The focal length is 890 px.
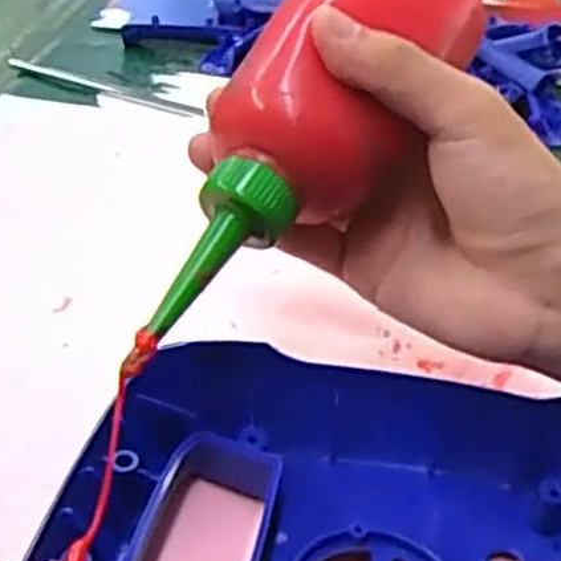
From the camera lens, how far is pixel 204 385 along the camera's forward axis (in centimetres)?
30.9

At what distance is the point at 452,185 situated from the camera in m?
0.276

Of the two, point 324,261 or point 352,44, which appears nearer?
point 352,44

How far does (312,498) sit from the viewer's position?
0.326 meters

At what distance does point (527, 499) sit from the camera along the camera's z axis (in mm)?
319

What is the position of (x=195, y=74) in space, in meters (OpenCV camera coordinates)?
(-0.059, -0.142, 0.610)

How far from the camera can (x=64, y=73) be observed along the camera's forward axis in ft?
1.918

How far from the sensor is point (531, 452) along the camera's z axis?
12.60 inches

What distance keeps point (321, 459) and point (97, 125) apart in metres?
0.287

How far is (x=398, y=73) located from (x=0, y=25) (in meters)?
0.494

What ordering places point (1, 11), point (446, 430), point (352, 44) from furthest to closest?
1. point (1, 11)
2. point (446, 430)
3. point (352, 44)

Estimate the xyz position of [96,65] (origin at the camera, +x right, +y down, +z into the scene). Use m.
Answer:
(-0.128, -0.149, 0.608)

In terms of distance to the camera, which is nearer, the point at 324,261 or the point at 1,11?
the point at 324,261

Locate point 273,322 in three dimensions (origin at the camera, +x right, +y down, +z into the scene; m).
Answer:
(-0.003, 0.019, 0.395)

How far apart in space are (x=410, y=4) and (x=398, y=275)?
91 millimetres

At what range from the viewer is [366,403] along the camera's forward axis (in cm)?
32.2

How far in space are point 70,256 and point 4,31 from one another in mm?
332

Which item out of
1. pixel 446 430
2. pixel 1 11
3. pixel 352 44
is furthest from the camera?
pixel 1 11

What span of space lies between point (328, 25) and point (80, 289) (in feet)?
0.604

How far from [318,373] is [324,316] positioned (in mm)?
81

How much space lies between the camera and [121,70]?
605 millimetres

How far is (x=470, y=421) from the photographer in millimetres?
322

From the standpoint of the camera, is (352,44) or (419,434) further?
(419,434)
